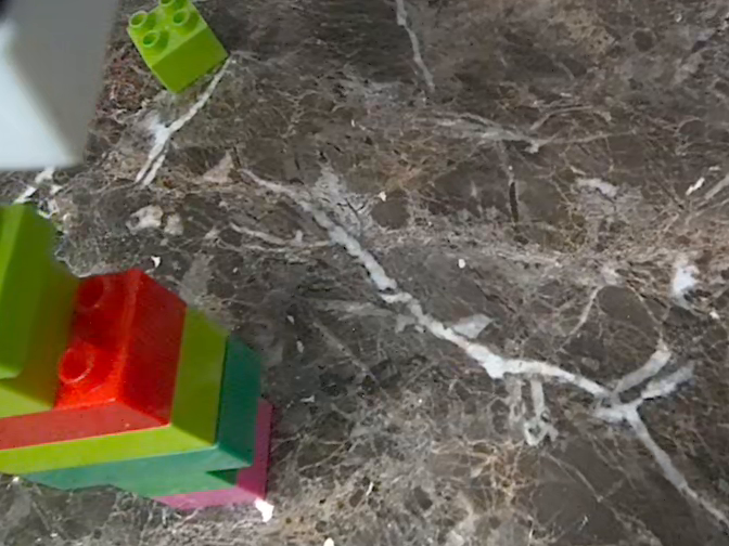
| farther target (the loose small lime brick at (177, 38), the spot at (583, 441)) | the loose small lime brick at (177, 38) |
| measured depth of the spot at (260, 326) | 0.290 metres |
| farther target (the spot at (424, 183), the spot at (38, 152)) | the spot at (424, 183) |
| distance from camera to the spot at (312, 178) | 0.313 metres |
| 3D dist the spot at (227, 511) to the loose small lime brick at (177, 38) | 0.201 metres |
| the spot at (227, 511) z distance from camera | 0.262 metres |
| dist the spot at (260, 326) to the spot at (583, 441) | 0.129 metres |
